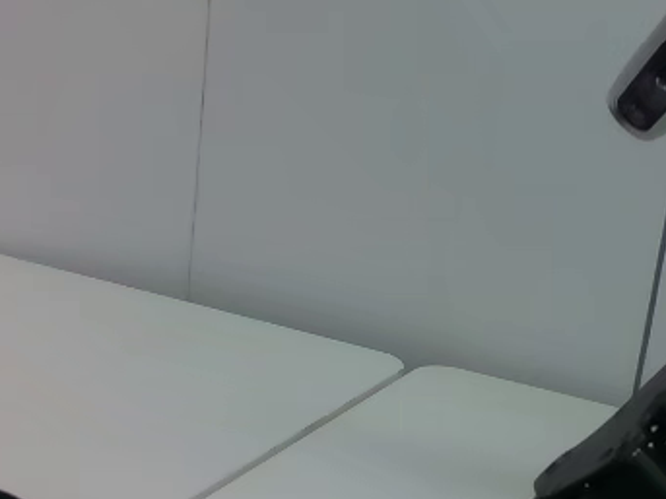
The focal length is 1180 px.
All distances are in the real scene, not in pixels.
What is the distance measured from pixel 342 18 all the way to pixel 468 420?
319 mm

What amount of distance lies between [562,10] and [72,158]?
1.393 ft

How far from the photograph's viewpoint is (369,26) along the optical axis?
88.7cm

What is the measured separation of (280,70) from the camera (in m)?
0.921

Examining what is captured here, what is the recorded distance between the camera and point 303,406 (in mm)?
771

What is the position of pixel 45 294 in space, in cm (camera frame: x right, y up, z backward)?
(-22.7, -3.6, -94.8)

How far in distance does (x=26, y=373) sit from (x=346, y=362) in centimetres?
23.0

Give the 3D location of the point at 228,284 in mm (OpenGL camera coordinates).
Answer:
(-86, -29, -972)

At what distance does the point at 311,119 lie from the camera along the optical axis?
0.918 m

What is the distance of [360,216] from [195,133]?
153 mm

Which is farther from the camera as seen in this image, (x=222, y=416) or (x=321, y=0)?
(x=321, y=0)

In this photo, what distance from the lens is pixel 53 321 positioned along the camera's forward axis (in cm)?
88.3

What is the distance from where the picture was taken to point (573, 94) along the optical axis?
32.99 inches

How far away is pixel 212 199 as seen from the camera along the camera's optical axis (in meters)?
0.963

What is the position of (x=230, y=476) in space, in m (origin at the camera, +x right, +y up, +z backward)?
(-0.057, -0.126, -0.654)

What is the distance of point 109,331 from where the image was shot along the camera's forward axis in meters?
0.878

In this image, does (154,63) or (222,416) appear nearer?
(222,416)

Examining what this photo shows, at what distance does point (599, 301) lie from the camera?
2.811 feet

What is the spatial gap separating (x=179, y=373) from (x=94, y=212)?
0.822 ft

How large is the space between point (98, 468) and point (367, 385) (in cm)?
23.6
